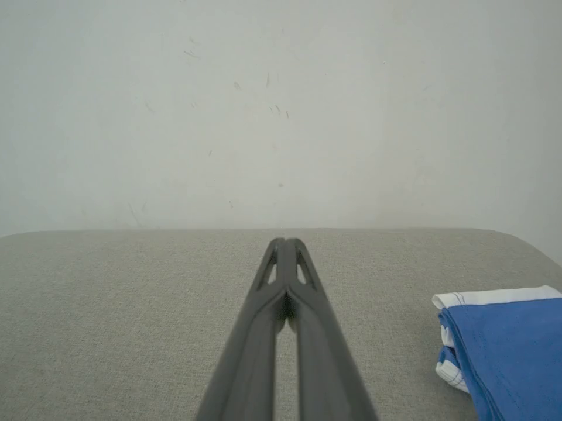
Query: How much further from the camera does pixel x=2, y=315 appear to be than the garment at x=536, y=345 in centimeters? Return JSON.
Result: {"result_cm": 13.4}
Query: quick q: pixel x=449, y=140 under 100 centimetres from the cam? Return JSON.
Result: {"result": true}
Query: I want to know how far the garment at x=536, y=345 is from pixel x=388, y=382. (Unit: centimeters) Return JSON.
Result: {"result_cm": 11.8}
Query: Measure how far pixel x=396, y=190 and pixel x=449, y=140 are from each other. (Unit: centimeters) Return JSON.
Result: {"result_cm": 14.3}
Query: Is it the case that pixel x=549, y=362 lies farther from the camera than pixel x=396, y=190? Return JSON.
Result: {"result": false}
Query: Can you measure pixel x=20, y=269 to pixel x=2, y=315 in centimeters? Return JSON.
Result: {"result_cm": 12.6}
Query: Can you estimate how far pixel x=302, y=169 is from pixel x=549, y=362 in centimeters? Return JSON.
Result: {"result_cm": 50.4}
